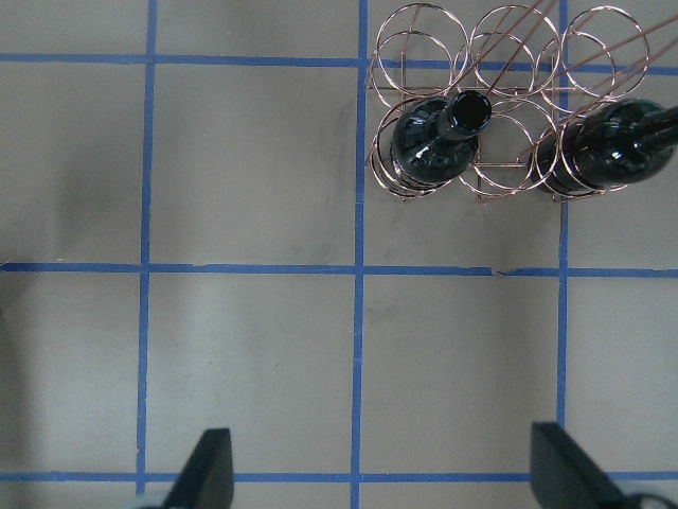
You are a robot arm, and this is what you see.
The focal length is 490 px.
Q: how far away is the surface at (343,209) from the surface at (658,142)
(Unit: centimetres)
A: My estimate is 31.0 centimetres.
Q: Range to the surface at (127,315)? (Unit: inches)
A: Estimated at 21.9 inches.
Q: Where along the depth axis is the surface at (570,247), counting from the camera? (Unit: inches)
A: Somewhere near 22.4 inches.
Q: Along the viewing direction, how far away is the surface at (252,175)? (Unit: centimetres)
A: Looks like 56.0 centimetres.
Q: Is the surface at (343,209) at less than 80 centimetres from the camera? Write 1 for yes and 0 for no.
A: 1
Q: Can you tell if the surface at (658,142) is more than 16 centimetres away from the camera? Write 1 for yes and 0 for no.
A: 1
